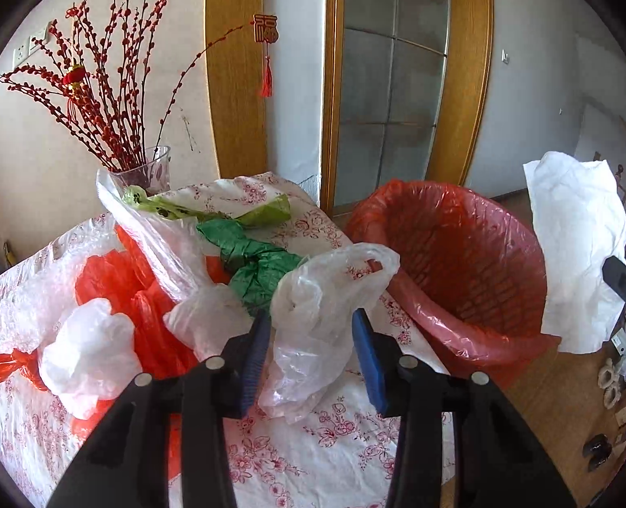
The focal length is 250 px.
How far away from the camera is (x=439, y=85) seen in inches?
43.33

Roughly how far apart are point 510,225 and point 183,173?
2.669 ft

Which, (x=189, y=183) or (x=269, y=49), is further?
(x=189, y=183)

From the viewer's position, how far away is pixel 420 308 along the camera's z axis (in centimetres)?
17.3

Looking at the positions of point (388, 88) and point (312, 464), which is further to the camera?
point (388, 88)

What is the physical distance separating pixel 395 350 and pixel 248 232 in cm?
20.3

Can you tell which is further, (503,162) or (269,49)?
(503,162)

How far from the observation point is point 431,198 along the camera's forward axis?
0.33 meters

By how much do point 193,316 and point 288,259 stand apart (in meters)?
0.09

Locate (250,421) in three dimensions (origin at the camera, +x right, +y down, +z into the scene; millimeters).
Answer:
(-37, 101, 122)

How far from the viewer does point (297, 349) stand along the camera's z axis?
0.11 meters

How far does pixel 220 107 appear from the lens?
568 millimetres

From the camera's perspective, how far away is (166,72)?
439 mm

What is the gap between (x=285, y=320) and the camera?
116mm

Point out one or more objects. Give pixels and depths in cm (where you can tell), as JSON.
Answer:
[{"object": "green bag", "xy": [253, 262], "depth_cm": 19.0}, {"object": "clear plastic bag", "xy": [317, 315]}, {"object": "worktop", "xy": [313, 456], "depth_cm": 10.8}]

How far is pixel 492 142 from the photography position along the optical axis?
1191mm

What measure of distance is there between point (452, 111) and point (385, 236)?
142.6 centimetres

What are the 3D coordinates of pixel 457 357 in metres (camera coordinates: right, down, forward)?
(0.112, 0.080, 0.157)
